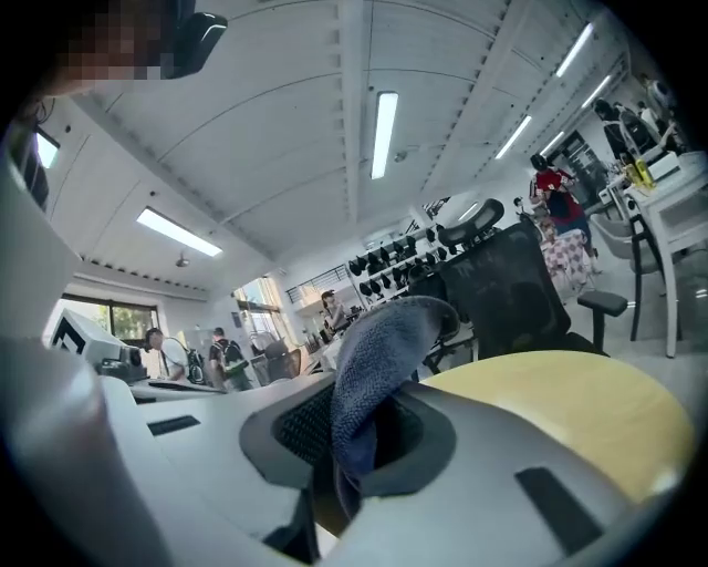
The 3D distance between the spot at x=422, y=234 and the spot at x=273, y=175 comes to 2690 mm.
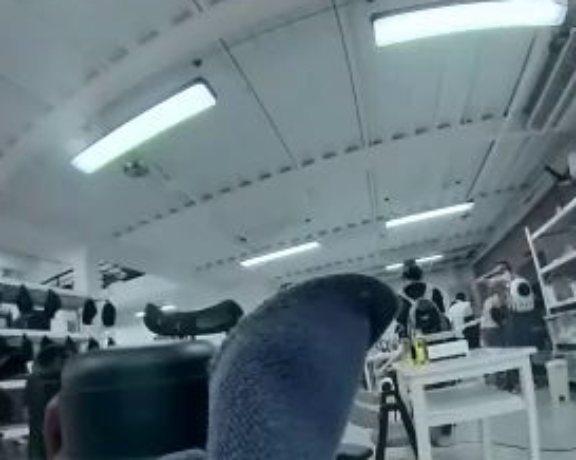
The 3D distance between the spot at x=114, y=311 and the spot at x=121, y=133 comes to 1997 mm.
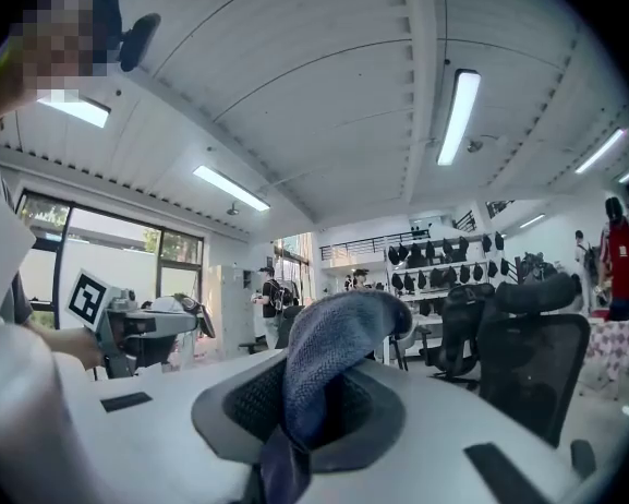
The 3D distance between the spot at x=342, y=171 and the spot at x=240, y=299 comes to 3150 mm.
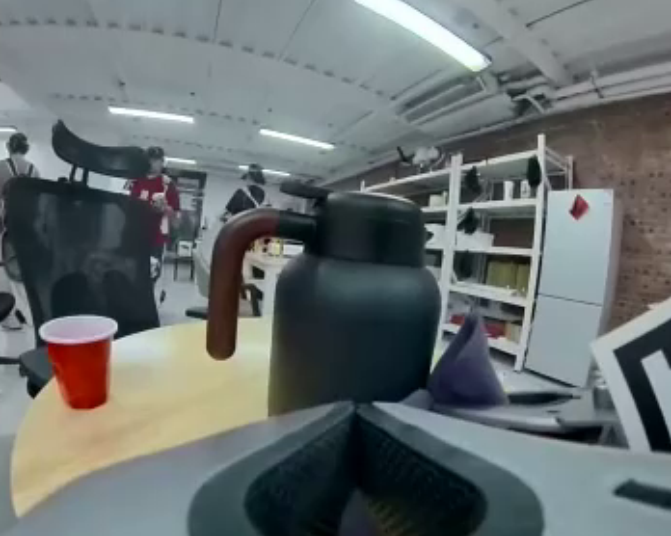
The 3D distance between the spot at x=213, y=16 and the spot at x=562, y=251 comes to 3687 mm.
